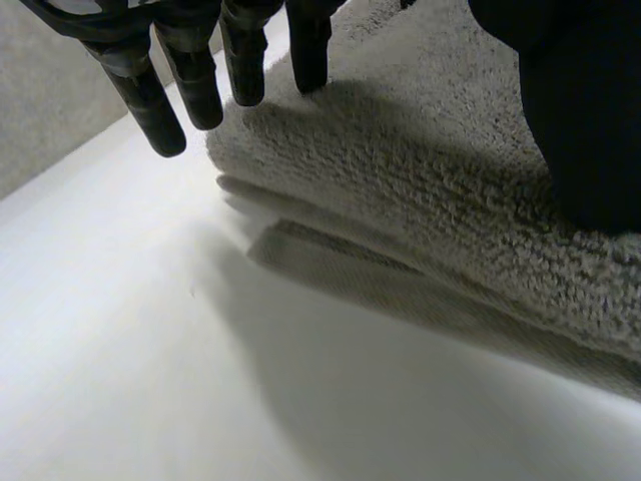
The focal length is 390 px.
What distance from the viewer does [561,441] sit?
175mm

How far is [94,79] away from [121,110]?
2.08 inches

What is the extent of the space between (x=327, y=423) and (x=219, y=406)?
63 mm

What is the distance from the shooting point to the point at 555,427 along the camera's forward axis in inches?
7.06

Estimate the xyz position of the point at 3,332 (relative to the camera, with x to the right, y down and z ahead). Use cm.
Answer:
(-24.7, 6.9, 30.2)

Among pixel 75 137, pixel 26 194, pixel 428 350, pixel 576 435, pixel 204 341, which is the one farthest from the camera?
pixel 75 137

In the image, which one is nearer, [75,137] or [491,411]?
[491,411]

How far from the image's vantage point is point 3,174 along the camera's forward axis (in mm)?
549

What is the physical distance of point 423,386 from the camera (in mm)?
203

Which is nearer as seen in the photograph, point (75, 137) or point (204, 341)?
point (204, 341)

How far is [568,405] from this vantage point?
0.184 meters

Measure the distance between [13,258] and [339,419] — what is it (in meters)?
0.358

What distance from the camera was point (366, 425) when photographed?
196 millimetres

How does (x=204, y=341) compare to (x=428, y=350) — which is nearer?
(x=428, y=350)

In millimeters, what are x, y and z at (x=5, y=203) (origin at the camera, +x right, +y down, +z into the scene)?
(-404, -51, 498)

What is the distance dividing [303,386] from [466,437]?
8.5cm

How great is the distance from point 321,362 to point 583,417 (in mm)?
129

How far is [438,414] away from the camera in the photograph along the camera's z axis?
19.3 cm

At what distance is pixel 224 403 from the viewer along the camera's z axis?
0.221m

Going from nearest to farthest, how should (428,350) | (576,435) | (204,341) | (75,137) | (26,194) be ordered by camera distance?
1. (576,435)
2. (428,350)
3. (204,341)
4. (26,194)
5. (75,137)

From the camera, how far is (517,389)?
19.3 centimetres

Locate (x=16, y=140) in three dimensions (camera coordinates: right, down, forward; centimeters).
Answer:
(-42.5, -14.4, 54.3)

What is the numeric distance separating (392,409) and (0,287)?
1.165 ft
